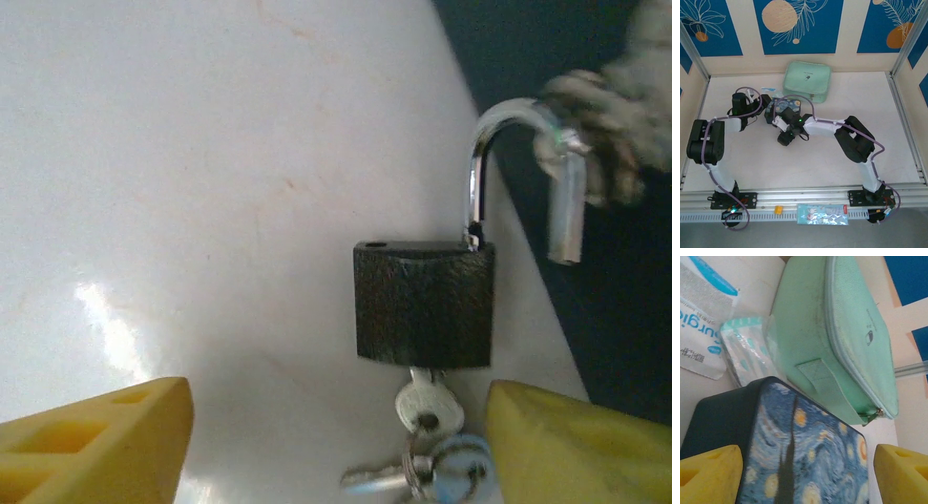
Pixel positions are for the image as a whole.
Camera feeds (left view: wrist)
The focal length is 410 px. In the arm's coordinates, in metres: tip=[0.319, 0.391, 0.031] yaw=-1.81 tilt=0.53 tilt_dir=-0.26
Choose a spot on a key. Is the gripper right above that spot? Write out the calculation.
Key: at (429, 404)
Where the gripper would land: (338, 381)
Offset right in the image ≈ 0.024 m
Offset up in the image ≈ -0.006 m
Image right, in the arm's axes = (cos(yaw), sin(yaw)) = (cos(-1.81), sin(-1.81)) = (-0.237, -0.972)
Image up, in the arm's axes = (-sin(yaw), cos(yaw)) = (0.972, -0.237)
Move = offset right * image right + offset up * image up = 0.024 * (-0.237, -0.972) + (-0.006) * (0.972, -0.237) = (-0.012, -0.022) m
Goal = tip + move = (0.319, 0.391) + (-0.012, -0.022) = (0.307, 0.369) m
Distance to move = sqrt((-0.012)^2 + (-0.022)^2) = 0.025 m
Lined up (within 0.02 m)? 0.025 >= 0.02, so no
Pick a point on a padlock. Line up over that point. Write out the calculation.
Padlock: at (423, 304)
Where the gripper would land: (338, 381)
Offset right in the image ≈ 0.019 m
Offset up in the image ≈ 0.022 m
Image right, in the arm's axes = (cos(yaw), sin(yaw)) = (cos(-1.81), sin(-1.81)) = (-0.237, -0.972)
Image up, in the arm's axes = (-sin(yaw), cos(yaw)) = (0.972, -0.237)
Move = offset right * image right + offset up * image up = 0.019 * (-0.237, -0.972) + 0.022 * (0.972, -0.237) = (0.017, -0.024) m
Goal = tip + move = (0.319, 0.391) + (0.017, -0.024) = (0.336, 0.367) m
Distance to move = sqrt(0.017^2 + (-0.024)^2) = 0.029 m
Lined up to begin with (within 0.02 m)? 0.029 >= 0.02, so no
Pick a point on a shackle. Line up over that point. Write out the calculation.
Shackle: at (478, 187)
Where the gripper would land: (338, 381)
Offset right in the image ≈ 0.031 m
Offset up in the image ≈ 0.049 m
Image right, in the arm's axes = (cos(yaw), sin(yaw)) = (cos(-1.81), sin(-1.81)) = (-0.237, -0.972)
Image up, in the arm's axes = (-sin(yaw), cos(yaw)) = (0.972, -0.237)
Move = offset right * image right + offset up * image up = 0.031 * (-0.237, -0.972) + 0.049 * (0.972, -0.237) = (0.040, -0.042) m
Goal = tip + move = (0.319, 0.391) + (0.040, -0.042) = (0.359, 0.349) m
Distance to move = sqrt(0.040^2 + (-0.042)^2) = 0.058 m
Lined up to begin with (within 0.02 m)? 0.058 >= 0.02, so no
